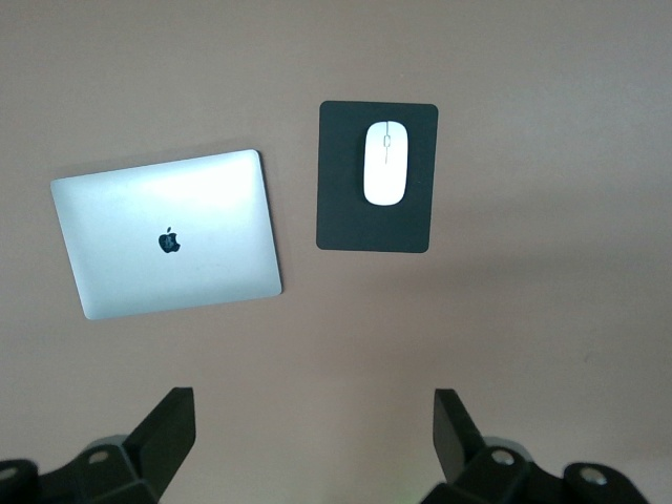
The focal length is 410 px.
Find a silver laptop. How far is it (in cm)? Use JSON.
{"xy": [171, 235], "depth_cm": 59.0}
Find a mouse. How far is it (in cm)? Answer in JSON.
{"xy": [385, 149], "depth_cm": 55.2}
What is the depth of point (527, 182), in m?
0.580
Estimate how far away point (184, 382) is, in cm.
63.9
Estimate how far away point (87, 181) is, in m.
0.579
